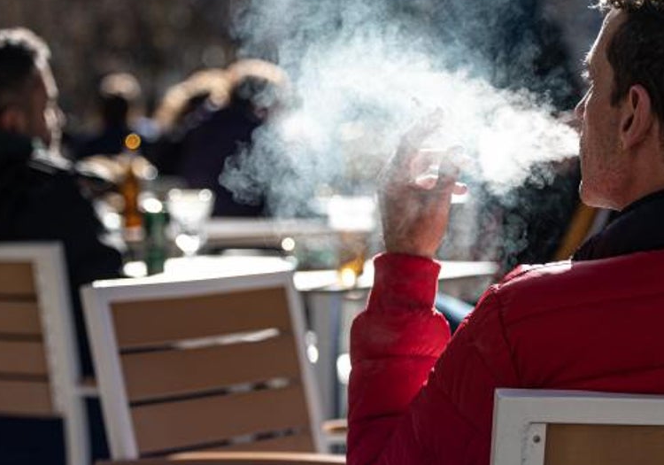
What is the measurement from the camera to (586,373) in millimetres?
1953

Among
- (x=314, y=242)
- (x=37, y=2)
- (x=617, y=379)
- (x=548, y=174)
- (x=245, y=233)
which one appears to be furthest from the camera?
(x=37, y=2)

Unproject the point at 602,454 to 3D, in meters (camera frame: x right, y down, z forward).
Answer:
(0.29, 0.24, 1.89)

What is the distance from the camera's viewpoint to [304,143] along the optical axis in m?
5.55

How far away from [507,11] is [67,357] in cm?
128

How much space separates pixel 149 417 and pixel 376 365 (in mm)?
1064

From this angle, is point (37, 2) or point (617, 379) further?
point (37, 2)

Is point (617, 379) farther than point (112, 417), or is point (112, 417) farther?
point (112, 417)

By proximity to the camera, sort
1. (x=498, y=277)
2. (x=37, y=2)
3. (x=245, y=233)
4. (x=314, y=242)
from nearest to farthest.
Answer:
1. (x=498, y=277)
2. (x=314, y=242)
3. (x=245, y=233)
4. (x=37, y=2)

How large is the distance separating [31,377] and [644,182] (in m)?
2.09

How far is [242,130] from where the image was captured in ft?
26.3

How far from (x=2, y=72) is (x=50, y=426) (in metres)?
0.98

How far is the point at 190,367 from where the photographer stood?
3329mm

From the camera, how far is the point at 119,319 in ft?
10.5

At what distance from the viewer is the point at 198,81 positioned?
1108 cm

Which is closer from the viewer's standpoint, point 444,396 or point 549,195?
point 444,396

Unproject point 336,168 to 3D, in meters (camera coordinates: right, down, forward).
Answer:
(0.01, -0.19, 5.31)

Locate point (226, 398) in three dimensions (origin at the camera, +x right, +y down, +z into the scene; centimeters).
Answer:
(-21, 32, 339)

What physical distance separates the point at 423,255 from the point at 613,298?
399mm

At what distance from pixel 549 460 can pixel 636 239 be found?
288 mm

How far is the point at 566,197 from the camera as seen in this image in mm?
4331

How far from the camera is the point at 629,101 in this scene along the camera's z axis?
2083 millimetres

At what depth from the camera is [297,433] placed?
11.4 ft
